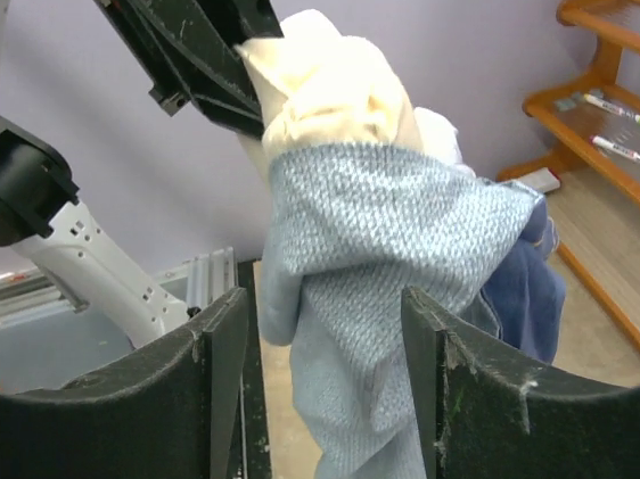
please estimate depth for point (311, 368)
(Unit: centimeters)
Around 22.3 centimeters.
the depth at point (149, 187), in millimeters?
Depth: 756 millimeters.
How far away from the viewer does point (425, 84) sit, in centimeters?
I'd estimate 69.8 centimeters.
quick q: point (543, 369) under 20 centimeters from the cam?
yes
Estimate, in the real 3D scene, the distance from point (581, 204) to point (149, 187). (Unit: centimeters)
~73.2 centimeters
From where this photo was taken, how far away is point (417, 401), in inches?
That's 4.8 inches.
